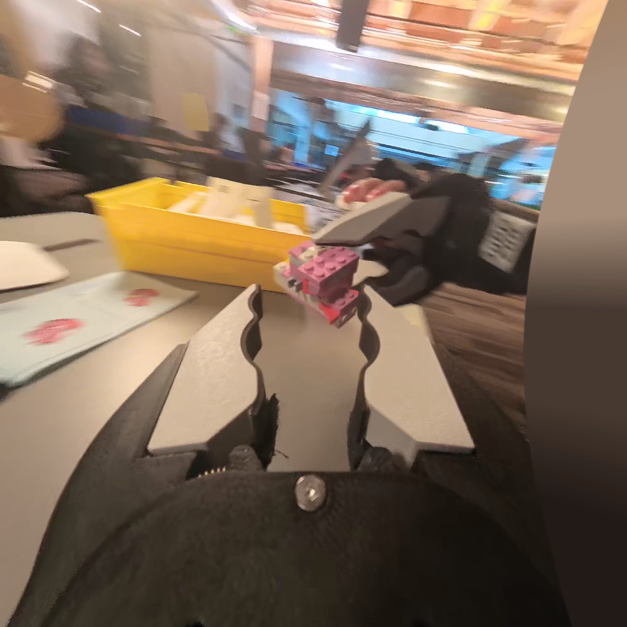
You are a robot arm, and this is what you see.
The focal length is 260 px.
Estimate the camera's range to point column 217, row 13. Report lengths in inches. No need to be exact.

164 inches or so.

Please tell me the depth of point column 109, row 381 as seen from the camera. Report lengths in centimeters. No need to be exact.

22 centimeters.

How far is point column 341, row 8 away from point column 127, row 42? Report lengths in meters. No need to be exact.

It's about 3.86 meters.

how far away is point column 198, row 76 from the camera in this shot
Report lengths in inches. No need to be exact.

Maybe 173 inches.

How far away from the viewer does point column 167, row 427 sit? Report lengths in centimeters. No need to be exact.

Looks like 7 centimeters.

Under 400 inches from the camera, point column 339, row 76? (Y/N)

Y.

